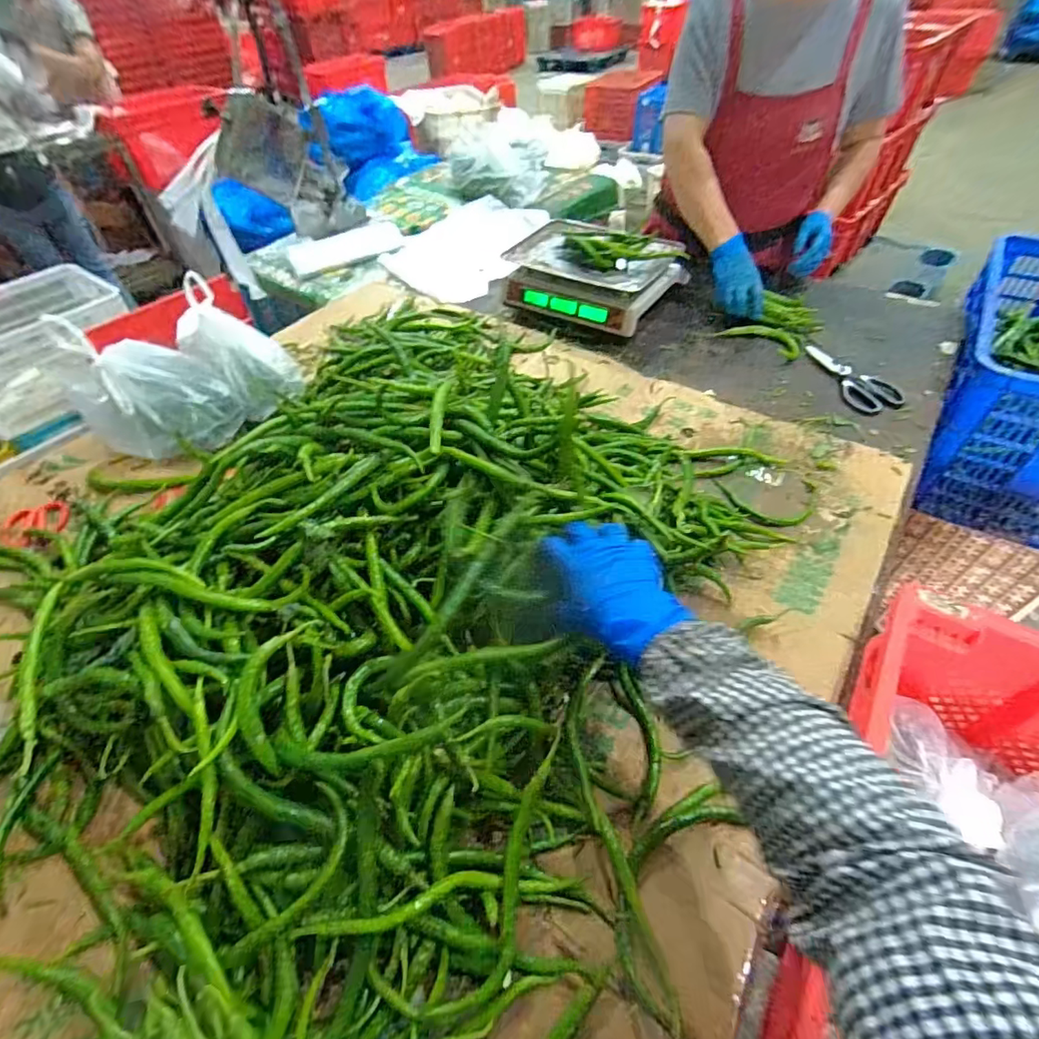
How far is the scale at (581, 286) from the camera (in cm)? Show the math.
Edges: (505, 254), (663, 296)
True size across the line of sight ~ 35.9 cm
Apparent size = sqrt((663 - 505)**2 + (296 - 254)**2) = 163 px
Focal length ~ 520 px
Depth = focal length * true size / apparent size = 520 * 35.9 / 163 = 114.5 cm
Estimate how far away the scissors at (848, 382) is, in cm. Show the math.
Edges: (803, 351), (905, 404)
True size across the line of sight ~ 20.5 cm
Apparent size = sqrt((905 - 803)**2 + (404 - 351)**2) = 115 px
Depth = focal length * true size / apparent size = 520 * 20.5 / 115 = 92.7 cm
